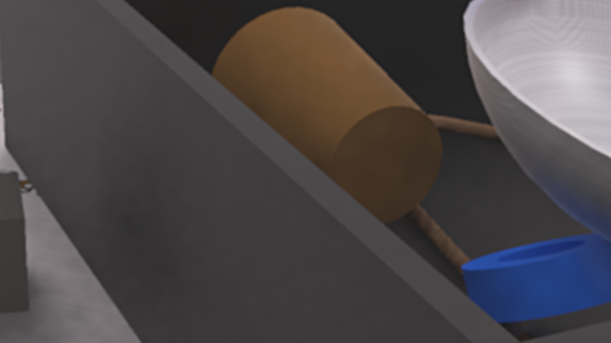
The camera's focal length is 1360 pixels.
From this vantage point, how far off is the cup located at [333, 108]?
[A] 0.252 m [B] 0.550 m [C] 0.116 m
[B] 0.550 m
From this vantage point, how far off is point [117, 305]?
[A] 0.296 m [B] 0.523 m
[B] 0.523 m
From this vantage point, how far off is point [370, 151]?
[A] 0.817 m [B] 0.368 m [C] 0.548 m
[C] 0.548 m
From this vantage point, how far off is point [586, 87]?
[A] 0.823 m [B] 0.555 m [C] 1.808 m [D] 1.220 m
[B] 0.555 m
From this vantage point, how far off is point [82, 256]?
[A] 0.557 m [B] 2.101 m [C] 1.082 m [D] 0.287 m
[A] 0.557 m
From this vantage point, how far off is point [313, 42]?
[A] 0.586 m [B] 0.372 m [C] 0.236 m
[A] 0.586 m
